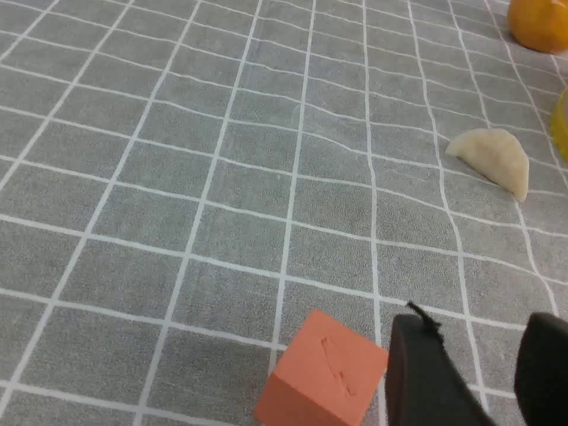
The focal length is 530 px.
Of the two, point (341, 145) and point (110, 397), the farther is point (341, 145).
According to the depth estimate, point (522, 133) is 42.1 cm from the camera.
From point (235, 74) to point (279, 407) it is 25.7 cm.
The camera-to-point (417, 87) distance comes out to 43.6 cm.
